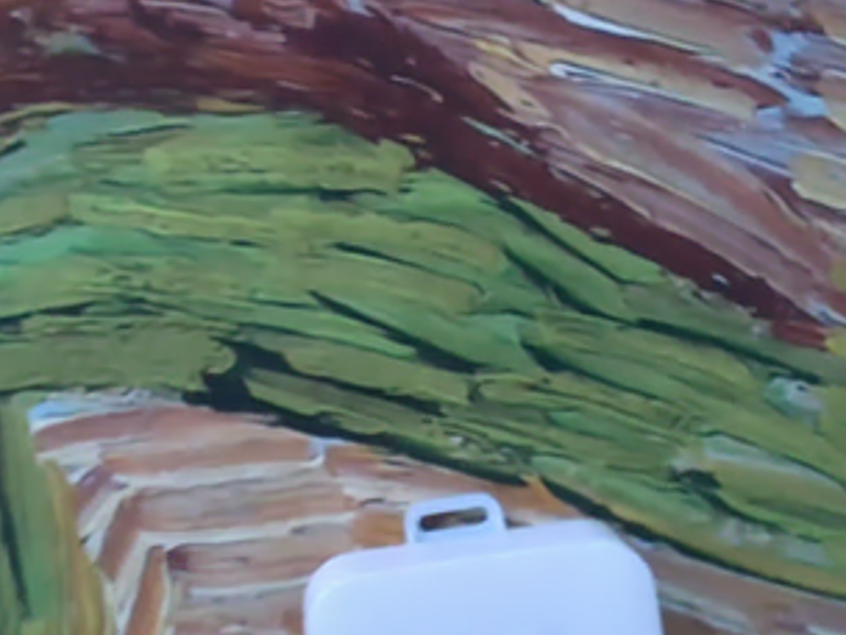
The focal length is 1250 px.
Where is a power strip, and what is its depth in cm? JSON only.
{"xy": [485, 608], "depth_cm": 25.3}
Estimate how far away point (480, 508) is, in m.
0.28
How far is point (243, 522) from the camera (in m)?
0.28
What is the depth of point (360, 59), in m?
0.28
